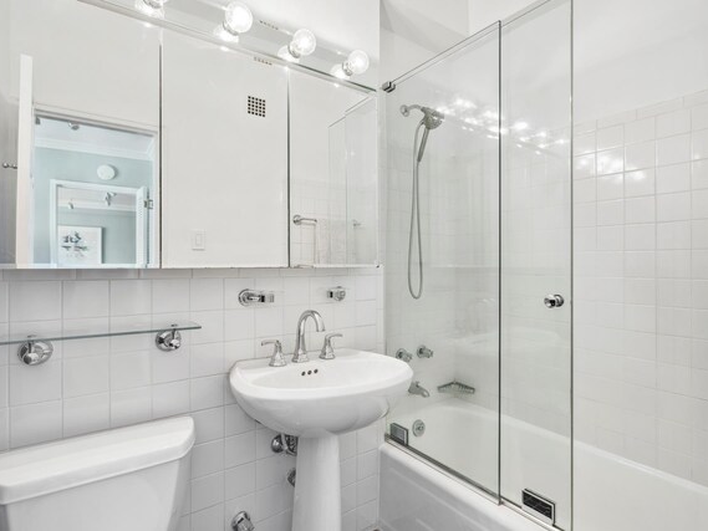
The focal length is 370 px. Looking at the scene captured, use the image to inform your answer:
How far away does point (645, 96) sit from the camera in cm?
158

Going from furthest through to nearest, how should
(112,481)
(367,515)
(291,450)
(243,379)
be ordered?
(367,515), (291,450), (243,379), (112,481)

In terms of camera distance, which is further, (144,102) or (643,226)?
(643,226)

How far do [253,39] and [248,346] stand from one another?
1.08 meters

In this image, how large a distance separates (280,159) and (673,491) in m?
2.02

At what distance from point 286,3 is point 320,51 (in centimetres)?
19

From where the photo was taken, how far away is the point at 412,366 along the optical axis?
171cm

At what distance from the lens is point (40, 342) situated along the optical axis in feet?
3.21

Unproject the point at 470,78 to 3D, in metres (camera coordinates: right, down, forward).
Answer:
(0.46, -0.73, 1.44)

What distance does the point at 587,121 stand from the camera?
1.77 m

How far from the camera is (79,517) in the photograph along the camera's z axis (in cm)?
87

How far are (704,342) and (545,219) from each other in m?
0.91

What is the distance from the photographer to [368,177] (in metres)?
1.64

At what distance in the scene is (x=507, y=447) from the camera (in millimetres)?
1288

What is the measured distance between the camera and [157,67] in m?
1.16

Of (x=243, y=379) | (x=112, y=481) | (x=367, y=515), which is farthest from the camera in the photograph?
(x=367, y=515)

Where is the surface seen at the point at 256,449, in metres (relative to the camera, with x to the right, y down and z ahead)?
(-0.34, 0.65, 1.33)

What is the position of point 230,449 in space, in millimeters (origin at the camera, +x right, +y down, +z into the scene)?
(-417, 625, 1277)

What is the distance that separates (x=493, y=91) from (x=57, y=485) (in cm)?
170

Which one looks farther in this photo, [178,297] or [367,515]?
[367,515]

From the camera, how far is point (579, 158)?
1.80 meters

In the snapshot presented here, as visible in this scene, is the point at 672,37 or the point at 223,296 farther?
the point at 672,37

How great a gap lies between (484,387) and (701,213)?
1102 mm
